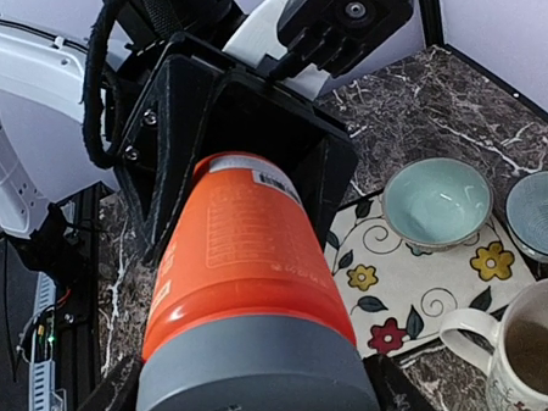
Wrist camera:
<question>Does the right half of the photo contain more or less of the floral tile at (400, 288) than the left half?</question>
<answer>more</answer>
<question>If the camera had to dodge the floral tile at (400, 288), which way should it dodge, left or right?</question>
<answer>left</answer>
